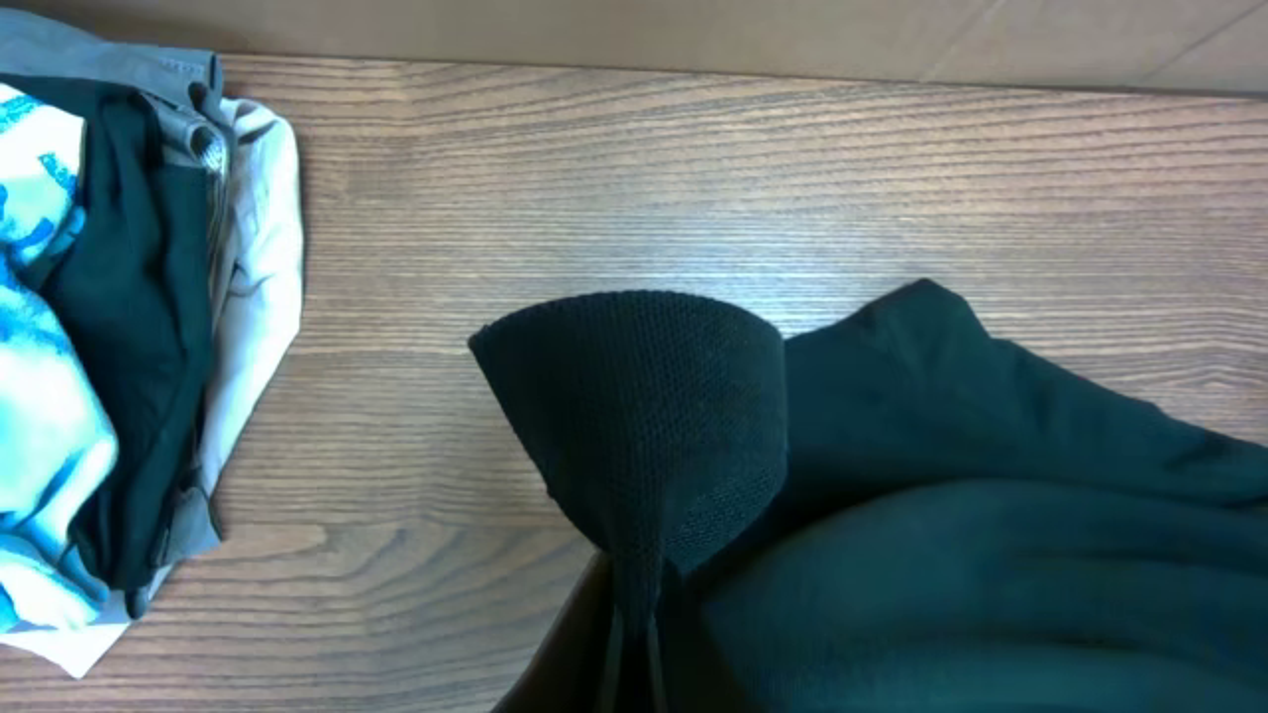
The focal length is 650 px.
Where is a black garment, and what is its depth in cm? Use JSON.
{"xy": [125, 286], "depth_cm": 23.9}
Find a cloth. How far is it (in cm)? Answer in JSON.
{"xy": [262, 298], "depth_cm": 32.5}
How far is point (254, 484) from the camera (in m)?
0.33
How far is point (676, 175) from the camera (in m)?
0.36
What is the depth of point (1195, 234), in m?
0.38
